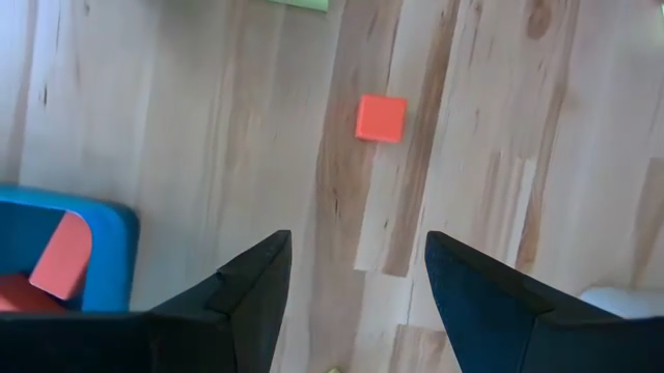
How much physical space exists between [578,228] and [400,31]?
0.717 ft

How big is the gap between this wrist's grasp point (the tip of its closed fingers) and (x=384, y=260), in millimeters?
171

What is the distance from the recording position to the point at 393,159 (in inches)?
10.54

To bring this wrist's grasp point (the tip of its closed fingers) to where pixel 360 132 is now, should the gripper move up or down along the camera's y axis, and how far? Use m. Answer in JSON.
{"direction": "up", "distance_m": 0.060}

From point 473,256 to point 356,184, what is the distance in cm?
18.4

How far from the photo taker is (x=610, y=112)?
0.894ft

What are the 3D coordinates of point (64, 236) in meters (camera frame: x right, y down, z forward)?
(-0.186, 0.033, 0.230)

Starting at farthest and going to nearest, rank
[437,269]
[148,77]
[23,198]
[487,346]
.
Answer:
[148,77] → [23,198] → [437,269] → [487,346]

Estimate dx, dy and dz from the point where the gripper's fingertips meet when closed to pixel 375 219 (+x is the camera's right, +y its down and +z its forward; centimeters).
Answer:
(2.3, 0.5, 16.1)

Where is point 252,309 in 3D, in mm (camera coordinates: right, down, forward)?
(-17, 25, 70)

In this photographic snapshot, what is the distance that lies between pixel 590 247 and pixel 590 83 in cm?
13.6

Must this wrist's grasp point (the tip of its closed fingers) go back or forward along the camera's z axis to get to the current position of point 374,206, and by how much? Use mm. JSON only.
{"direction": "forward", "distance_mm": 160}

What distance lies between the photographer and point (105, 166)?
0.26 metres

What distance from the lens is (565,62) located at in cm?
26.8

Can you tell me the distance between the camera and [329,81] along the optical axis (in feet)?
0.86

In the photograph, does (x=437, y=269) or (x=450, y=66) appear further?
(x=450, y=66)

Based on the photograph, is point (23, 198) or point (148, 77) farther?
point (148, 77)

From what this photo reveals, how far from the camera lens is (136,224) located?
25.8 centimetres

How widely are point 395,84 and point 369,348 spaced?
21.6 cm

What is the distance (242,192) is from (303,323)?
0.387 ft

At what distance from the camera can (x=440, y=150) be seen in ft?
0.88

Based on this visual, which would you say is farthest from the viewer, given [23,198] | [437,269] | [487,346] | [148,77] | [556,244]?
[556,244]

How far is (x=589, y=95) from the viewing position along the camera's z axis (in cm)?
27.1

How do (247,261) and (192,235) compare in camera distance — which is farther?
(192,235)

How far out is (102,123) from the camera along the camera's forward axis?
25.6cm

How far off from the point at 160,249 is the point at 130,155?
0.250ft

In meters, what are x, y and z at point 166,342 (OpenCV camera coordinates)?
(-0.020, 0.018, 0.040)
